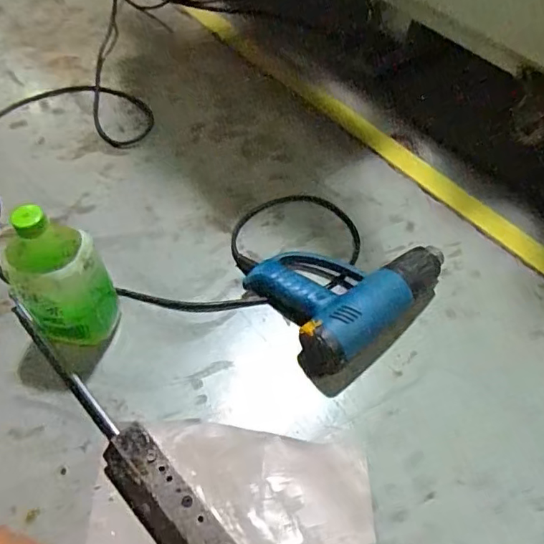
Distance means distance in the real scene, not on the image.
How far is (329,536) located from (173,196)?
0.52 meters

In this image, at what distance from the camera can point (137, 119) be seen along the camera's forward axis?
0.89m

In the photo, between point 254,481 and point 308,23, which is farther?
point 308,23

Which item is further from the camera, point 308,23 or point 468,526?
point 308,23

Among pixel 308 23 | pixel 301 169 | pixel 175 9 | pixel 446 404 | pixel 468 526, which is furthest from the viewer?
pixel 175 9

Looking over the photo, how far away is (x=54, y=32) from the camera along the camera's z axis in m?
1.03

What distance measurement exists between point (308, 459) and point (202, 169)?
0.48 meters

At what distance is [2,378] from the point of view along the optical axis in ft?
2.11

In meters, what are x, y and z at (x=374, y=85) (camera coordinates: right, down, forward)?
(0.187, -0.340, 0.901)

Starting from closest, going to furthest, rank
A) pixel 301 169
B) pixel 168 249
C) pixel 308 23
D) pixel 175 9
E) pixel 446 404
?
pixel 446 404, pixel 168 249, pixel 301 169, pixel 308 23, pixel 175 9

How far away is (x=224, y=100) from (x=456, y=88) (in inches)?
16.01

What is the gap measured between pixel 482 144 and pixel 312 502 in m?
0.65

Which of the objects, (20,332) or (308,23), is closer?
(20,332)

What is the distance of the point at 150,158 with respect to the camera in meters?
0.85

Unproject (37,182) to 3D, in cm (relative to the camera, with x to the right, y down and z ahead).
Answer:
(-36.2, -14.0, 80.3)

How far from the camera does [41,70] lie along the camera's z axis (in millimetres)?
946

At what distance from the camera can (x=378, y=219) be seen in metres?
0.78

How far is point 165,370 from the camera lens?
0.66 meters

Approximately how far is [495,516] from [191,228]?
0.54 m

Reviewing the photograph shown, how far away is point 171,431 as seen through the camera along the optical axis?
2.002 ft

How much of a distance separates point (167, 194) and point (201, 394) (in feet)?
1.07

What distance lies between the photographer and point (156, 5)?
1048 millimetres

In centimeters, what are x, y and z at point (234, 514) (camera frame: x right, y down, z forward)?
(-4.0, 25.9, 56.7)
